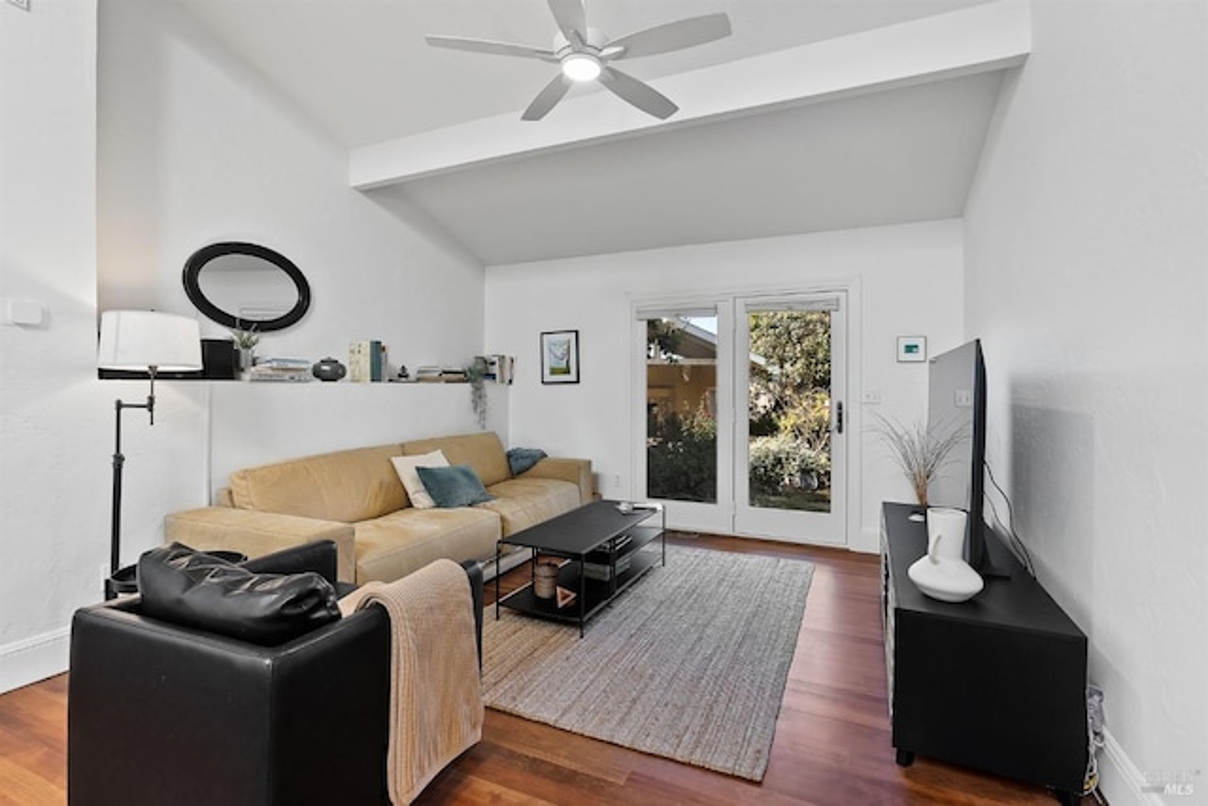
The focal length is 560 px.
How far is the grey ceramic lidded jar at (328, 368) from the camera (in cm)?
373.2
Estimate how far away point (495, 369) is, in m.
5.41
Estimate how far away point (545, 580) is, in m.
3.01
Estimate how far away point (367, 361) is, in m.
4.03
